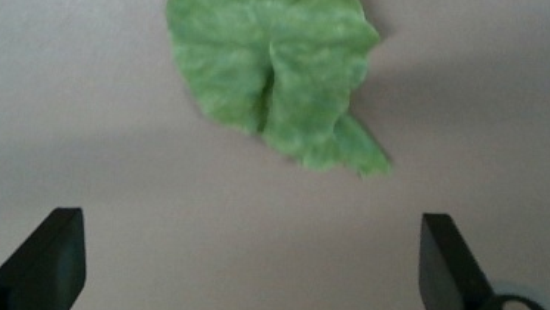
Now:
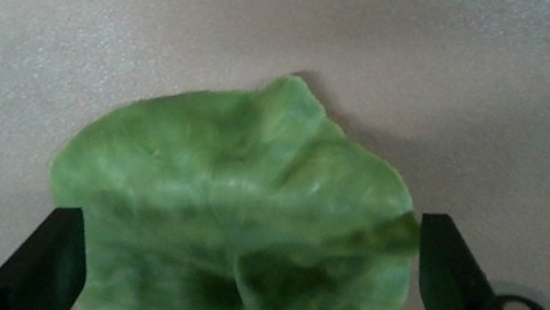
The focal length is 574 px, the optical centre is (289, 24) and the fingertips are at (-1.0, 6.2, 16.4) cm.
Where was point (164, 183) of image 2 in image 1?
[232, 5]
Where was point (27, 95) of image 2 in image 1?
out of view
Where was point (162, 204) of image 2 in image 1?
[230, 16]
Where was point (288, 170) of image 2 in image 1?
out of view
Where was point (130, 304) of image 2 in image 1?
[212, 74]
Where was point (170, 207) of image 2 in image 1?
[234, 17]
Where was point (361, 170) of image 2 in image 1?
out of view
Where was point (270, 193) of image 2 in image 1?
[289, 7]
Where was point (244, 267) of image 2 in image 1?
[275, 48]
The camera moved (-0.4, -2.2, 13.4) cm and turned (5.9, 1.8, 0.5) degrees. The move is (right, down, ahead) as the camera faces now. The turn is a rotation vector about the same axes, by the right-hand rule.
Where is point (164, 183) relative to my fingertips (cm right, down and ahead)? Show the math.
Same point in image 1: (232, 5)
Lens distortion: small
Corrected for the turn = (232, 5) rotated by (-5.9, -1.8, -0.5) degrees = (214, 65)
Shift in y = 65 - 183 = -118 px
Pixels from centre = 65 - 24 = 41 px
Depth = (focal length * move down - pixels from centre * move ahead) / shift = (574 * (-2.2) - 41 * 13.4) / (-118) = (-1262.8 - 549.4) / (-118) = -1812.2 / (-118) = 15.4 cm
Right of the camera = (x - centre x) * depth / focal length = (164 - 289) * 15.4 / 574 = -3.4 cm
Down from the camera = (y - centre y) * depth / focal length = (183 - 24) * 15.4 / 574 = 4.3 cm
From the fingertips = (right, down, depth) - fingertips = (-3.4, 4.3, 15.4) - (-1.0, 6.2, 16.4) = (-2.4, -1.9, -1.0) cm
Is that point where the fingertips would close? no
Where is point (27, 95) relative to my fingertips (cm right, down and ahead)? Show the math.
Same point in image 1: out of view, so can't triangulate
Estimated depth ≈ 17.2 cm
Right of the camera = (x - centre x) * depth / focal length = (27 - 289) * 17.2 / 574 = -7.9 cm
Down from the camera = (y - centre y) * depth / focal length = (95 - 24) * 17.2 / 574 = 2.1 cm
From the fingertips = (right, down, depth) - fingertips = (-7.9, 2.1, 17.2) - (-1.0, 6.2, 16.4) = (-6.9, -4.1, 0.8) cm
Is that point where the fingertips would close? no
